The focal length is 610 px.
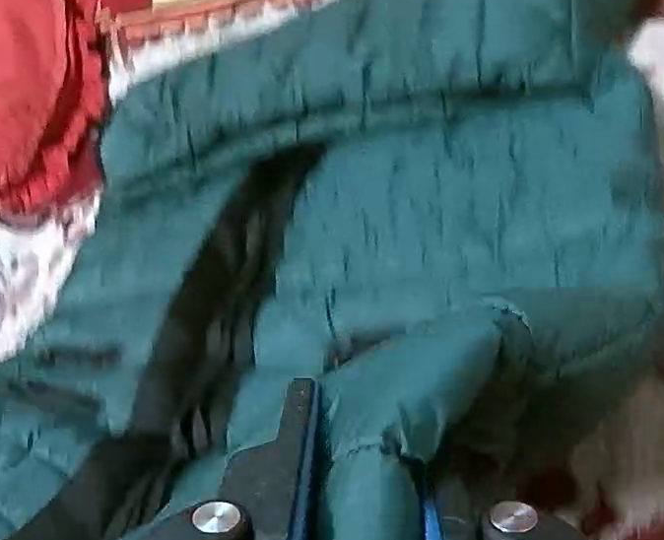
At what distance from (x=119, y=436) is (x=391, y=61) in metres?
0.26

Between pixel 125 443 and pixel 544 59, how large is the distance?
293 mm

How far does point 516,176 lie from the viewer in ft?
0.89

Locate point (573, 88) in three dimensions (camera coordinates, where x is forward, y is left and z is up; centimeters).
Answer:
(28.3, -12.3, 9.2)

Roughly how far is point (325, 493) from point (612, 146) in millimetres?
226

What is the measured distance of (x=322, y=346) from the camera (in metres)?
0.28

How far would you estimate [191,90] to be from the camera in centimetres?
47.9

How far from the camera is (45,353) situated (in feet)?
1.37

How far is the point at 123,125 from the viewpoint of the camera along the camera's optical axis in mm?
479

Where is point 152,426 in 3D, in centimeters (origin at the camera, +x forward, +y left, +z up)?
(30.2, 9.4, -8.2)

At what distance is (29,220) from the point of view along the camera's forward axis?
740mm

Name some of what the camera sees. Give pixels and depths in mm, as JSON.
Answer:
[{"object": "jacket", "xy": [393, 158], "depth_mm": 332}]

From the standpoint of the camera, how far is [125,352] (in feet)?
1.15

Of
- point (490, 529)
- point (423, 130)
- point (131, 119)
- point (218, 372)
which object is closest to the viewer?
point (490, 529)

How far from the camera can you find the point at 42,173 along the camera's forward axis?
74.3cm

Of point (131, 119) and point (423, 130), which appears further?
point (131, 119)

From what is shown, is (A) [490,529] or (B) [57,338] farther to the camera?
(B) [57,338]

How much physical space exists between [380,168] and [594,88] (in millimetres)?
124
